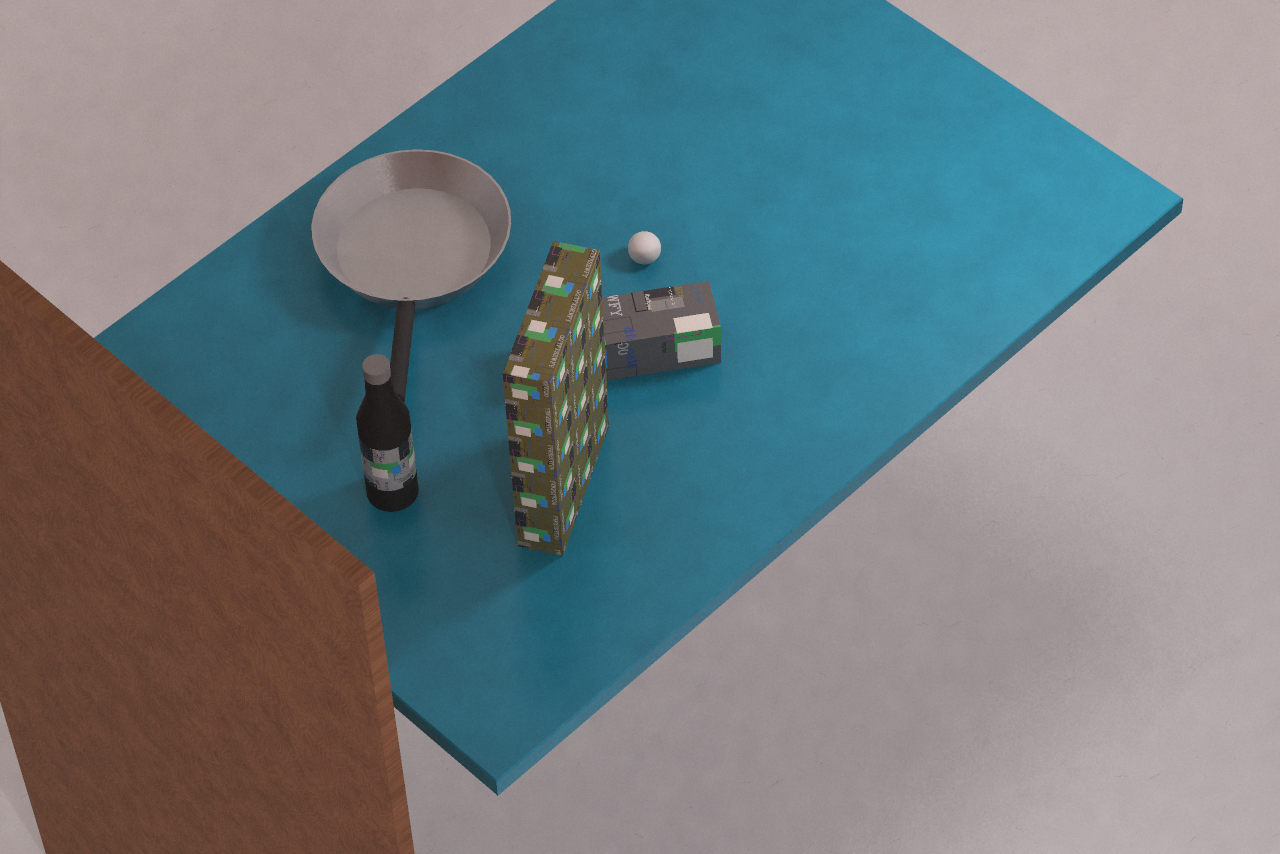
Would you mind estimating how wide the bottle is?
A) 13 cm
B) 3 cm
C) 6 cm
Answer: C
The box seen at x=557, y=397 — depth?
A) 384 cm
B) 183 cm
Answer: A
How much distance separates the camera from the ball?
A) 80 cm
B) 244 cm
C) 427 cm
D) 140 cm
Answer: C
